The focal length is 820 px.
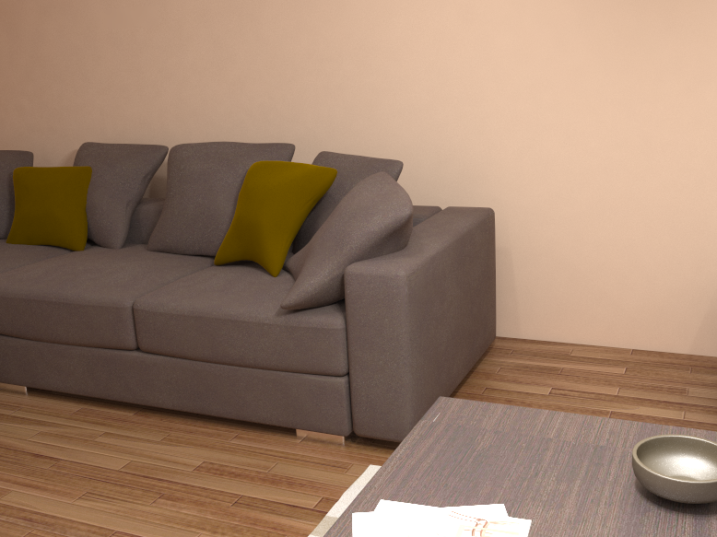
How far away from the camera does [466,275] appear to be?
12.0 ft

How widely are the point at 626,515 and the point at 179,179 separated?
3137 millimetres

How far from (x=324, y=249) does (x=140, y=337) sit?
3.21 ft

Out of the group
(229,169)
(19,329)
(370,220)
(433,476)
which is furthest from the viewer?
(229,169)

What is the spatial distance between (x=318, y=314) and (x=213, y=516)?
85 centimetres

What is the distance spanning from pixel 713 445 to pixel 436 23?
113 inches

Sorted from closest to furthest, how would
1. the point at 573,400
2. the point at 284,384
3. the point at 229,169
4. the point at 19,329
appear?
the point at 284,384
the point at 573,400
the point at 19,329
the point at 229,169

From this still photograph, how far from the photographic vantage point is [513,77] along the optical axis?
13.3 ft

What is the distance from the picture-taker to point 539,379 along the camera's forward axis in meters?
3.85

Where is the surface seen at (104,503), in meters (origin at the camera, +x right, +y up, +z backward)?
(-0.92, -0.85, -2.97)

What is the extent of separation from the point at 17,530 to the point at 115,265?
59.4 inches

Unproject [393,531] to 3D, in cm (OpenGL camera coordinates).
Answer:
(7, -55, -169)

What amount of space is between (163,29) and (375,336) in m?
2.70

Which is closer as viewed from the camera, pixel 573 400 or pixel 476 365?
pixel 573 400

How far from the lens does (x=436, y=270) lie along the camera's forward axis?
10.7 feet

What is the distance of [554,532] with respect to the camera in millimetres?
1670

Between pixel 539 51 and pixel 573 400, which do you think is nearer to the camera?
pixel 573 400

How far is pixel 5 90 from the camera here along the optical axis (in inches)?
215

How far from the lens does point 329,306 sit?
3.29 m

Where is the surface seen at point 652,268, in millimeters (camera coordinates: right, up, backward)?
(1446, 0, -4018)

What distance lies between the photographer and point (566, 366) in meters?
3.99

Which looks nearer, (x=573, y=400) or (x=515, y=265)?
(x=573, y=400)

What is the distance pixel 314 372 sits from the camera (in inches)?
128
